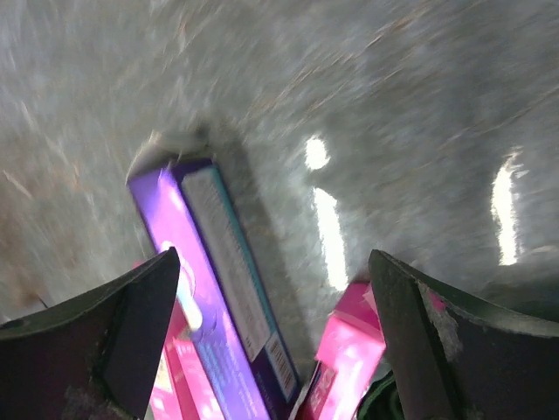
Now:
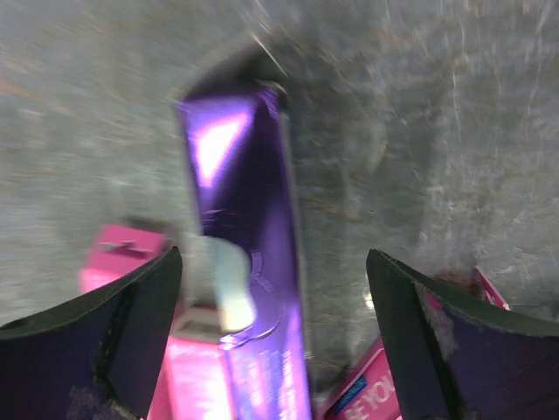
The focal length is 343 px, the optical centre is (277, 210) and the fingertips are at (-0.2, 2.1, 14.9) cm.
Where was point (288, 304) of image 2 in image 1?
[219, 308]
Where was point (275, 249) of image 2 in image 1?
[202, 269]
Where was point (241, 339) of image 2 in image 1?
[199, 334]
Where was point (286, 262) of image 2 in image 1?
[211, 277]
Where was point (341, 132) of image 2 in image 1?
[255, 175]
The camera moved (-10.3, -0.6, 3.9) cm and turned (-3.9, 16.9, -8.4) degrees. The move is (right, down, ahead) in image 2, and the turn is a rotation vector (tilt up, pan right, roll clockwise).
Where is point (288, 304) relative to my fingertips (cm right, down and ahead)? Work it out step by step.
Match in image 1: (219, 308)
Lens distortion: small
With the camera's turn undone = (219, 308) rotated by (3.9, -16.9, 8.4) degrees = (94, 274)
Shift in x = 94 - 288 = -194 px
Pixels from centre = 94 - 277 = -183 px
Depth = (focal length * move right - pixels from centre * move ahead) / shift = (343 * (-10.3) - (-183) * 3.9) / (-194) = (-3532.9 - (-713.7)) / (-194) = -2819.2 / (-194) = 14.5 cm
Right of the camera = (x - centre x) * depth / focal length = (288 - 277) * 14.5 / 343 = 0.5 cm
Down from the camera = (y - centre y) * depth / focal length = (304 - 210) * 14.5 / 343 = 4.0 cm
From the fingertips = (right, down, depth) - fingertips = (0.5, 4.0, 14.5) - (-0.2, 2.1, 14.9) = (0.7, 1.9, -0.4) cm
Between the fingers? yes
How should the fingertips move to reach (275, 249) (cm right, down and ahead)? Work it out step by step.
Match in image 1: (202, 269)
Lens distortion: small
With the camera's turn undone = (202, 269) rotated by (3.9, -16.9, 8.4) degrees = (79, 230)
Shift in x = 79 - 275 = -196 px
Pixels from centre = 79 - 277 = -198 px
Depth = (focal length * move right - pixels from centre * move ahead) / shift = (343 * (-10.3) - (-198) * 3.9) / (-196) = (-3532.9 - (-772.2)) / (-196) = -2760.7 / (-196) = 14.1 cm
Right of the camera = (x - centre x) * depth / focal length = (275 - 277) * 14.1 / 343 = -0.1 cm
Down from the camera = (y - centre y) * depth / focal length = (249 - 210) * 14.1 / 343 = 1.6 cm
From the fingertips = (right, down, depth) - fingertips = (-0.1, 1.6, 14.1) - (-0.2, 2.1, 14.9) = (0.1, -0.5, -0.8) cm
Between the fingers? yes
